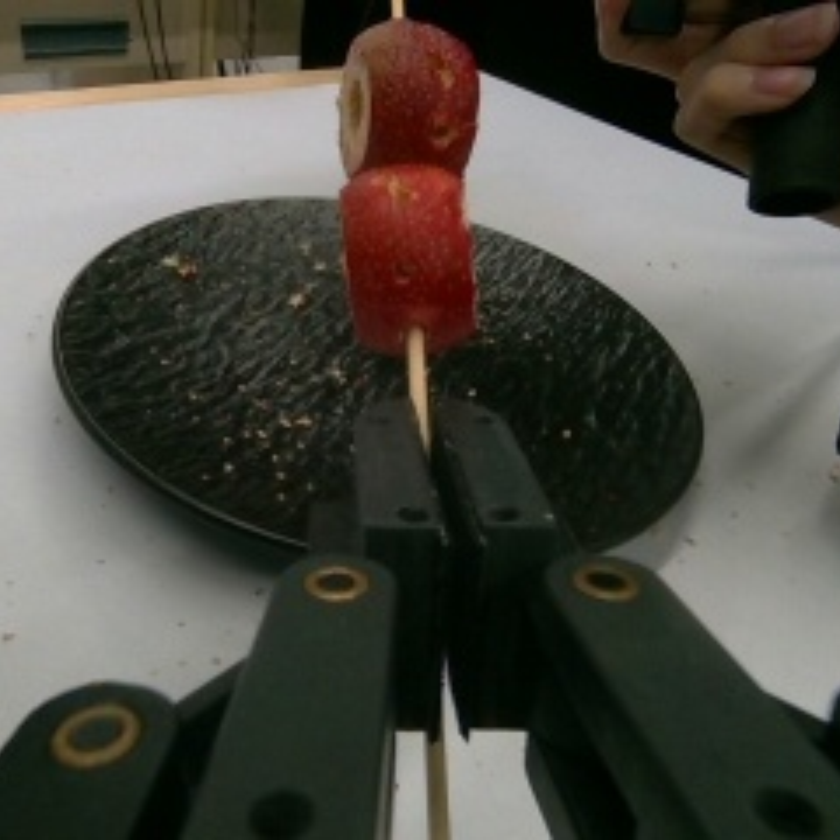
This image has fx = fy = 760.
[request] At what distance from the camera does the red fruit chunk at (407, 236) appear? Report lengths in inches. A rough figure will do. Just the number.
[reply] 4
